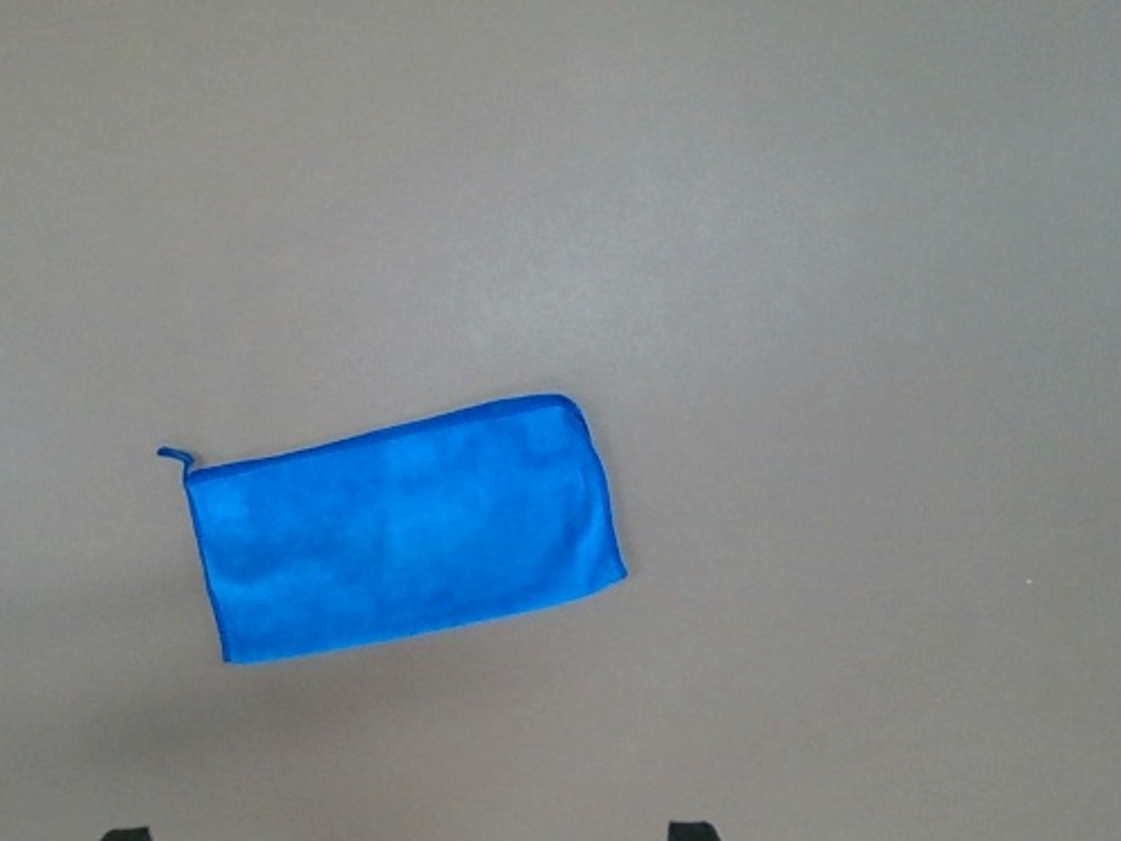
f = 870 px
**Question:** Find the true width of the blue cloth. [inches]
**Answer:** ~6.0 in

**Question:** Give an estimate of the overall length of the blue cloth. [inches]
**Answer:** ~11.7 in

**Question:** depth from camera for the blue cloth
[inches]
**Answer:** ~24.7 in

